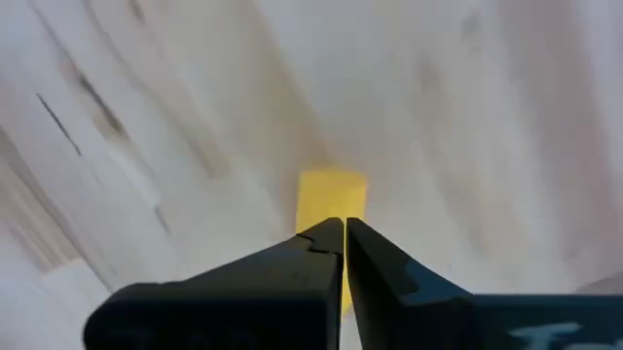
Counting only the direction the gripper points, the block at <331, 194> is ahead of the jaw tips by 1.6 in.
